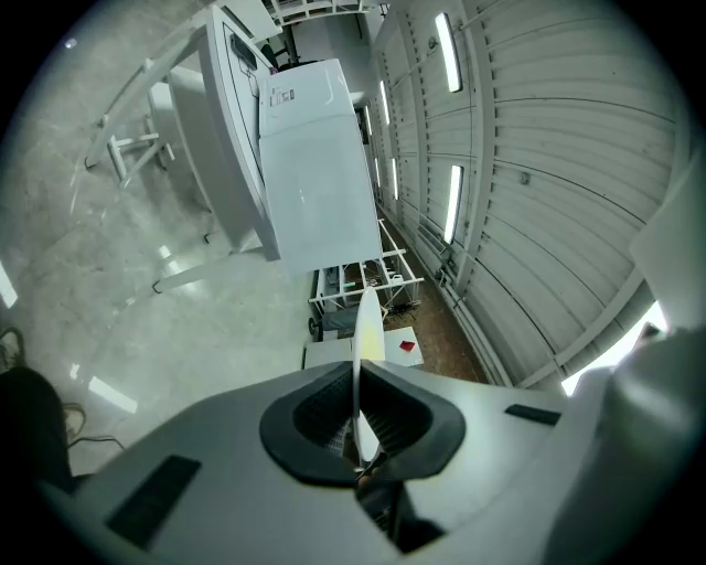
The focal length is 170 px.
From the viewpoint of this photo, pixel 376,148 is 404 cm away.
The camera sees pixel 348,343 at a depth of 205 cm.
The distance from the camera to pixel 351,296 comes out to 295 cm.
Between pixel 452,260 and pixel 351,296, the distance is 213 cm.
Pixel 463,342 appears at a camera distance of 229 cm.
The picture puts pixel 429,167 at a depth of 297 cm.
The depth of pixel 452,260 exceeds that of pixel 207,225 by 213 cm.
